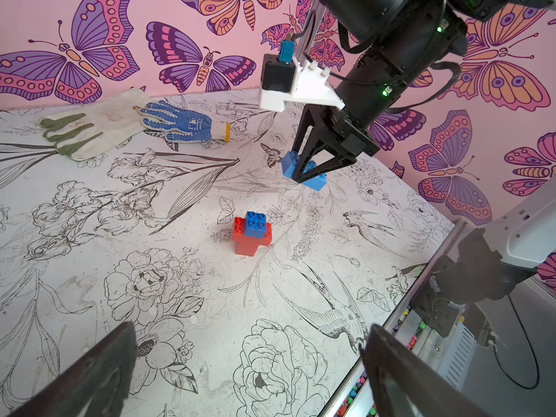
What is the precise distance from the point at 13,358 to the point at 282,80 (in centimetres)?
40.4

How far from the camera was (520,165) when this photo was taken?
619 mm

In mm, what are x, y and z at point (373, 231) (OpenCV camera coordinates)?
(215, 50, 569)

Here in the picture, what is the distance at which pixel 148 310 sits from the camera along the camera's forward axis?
30.4 centimetres

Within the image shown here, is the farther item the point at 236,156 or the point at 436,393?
the point at 236,156

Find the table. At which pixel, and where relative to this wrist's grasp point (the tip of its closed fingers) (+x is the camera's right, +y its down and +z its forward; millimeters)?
(74, 252), offset (-285, 12, 214)

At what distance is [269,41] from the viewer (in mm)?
777

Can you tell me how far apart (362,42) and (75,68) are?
0.592m

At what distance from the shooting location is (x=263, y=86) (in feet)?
0.793

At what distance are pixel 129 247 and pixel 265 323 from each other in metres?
0.237

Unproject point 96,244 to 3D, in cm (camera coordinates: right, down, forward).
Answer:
(-27.6, 5.1, 32.7)

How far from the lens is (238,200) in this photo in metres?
0.480

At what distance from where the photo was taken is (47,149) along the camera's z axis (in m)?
0.386

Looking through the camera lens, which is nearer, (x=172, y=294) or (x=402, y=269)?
(x=172, y=294)

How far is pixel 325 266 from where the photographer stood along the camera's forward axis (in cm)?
46.0

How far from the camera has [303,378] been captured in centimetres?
33.1

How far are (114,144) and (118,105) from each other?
0.130 metres

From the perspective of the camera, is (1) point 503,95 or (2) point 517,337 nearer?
(2) point 517,337
